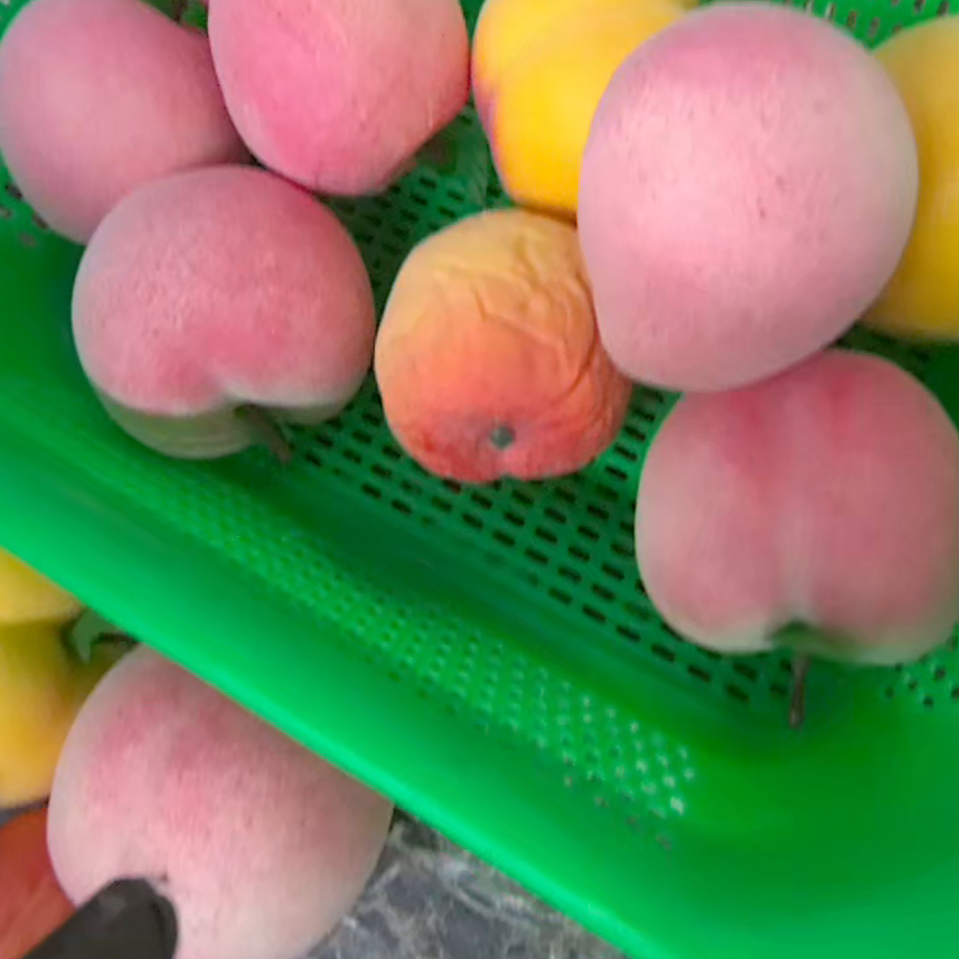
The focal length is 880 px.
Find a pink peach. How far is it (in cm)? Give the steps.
Location: (197, 804)
Edge pixels: (63, 752), (333, 927)
Span in pixels = sqrt((333 - 63)^2 + (927 - 752)^2) = 322 px
Real span ≈ 7.4 cm
Depth = focal length * real span / span in pixels = 880 * 7.4 / 322 = 20.2 cm
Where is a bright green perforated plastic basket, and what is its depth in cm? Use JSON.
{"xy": [795, 907], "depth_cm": 15.8}
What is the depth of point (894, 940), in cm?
15.2
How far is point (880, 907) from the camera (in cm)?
15.5
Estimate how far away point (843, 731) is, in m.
0.23
